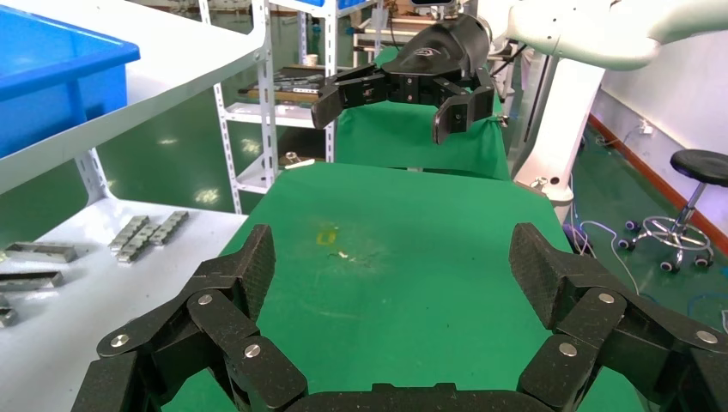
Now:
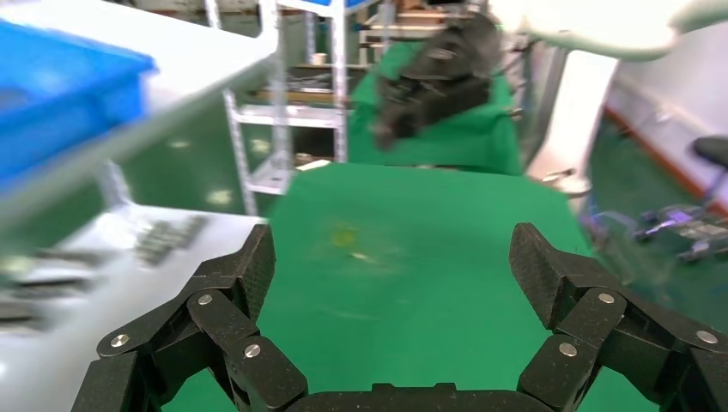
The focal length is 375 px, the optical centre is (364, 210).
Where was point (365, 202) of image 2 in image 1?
[352, 202]
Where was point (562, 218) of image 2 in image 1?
[552, 223]
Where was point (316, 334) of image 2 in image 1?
[297, 332]
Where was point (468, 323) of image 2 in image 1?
[451, 324]
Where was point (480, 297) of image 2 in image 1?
[464, 298]
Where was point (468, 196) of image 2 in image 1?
[455, 199]
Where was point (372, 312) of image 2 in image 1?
[355, 312]
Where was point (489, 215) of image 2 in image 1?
[476, 217]
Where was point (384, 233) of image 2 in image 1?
[369, 233]
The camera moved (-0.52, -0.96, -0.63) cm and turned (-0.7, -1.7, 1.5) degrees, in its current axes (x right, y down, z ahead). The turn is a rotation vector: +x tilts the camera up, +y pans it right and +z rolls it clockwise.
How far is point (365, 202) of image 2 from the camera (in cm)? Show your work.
Match in image 1: (352, 202)
Lens distortion: small
Without the rotation = (352, 202) rotated by (0.7, 1.7, -1.5) degrees = (363, 198)
Parallax in y = 198 − 202 = -4 px, too small to triangulate
Depth ≈ 76.9 cm
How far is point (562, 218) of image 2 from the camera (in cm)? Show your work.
Match in image 1: (552, 223)
Lens distortion: small
Without the rotation = (552, 223) rotated by (0.7, 1.7, -1.5) degrees = (566, 213)
Parallax in y = 213 − 218 = -5 px, too small to triangulate
Depth ≈ 70.7 cm
